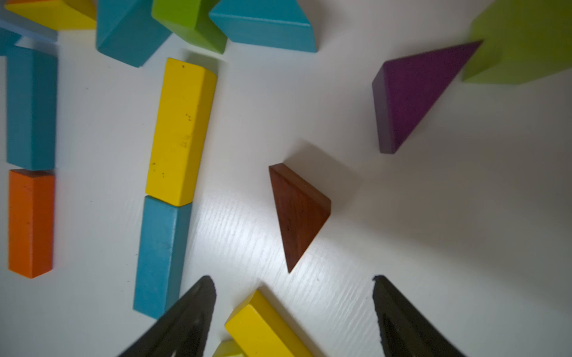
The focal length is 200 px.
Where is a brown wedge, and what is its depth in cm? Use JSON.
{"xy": [299, 213], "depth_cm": 10.9}
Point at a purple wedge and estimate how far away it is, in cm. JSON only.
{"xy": [408, 93], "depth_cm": 9.6}
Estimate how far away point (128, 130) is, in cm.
15.6
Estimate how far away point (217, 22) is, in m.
0.11
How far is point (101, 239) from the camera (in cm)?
17.1
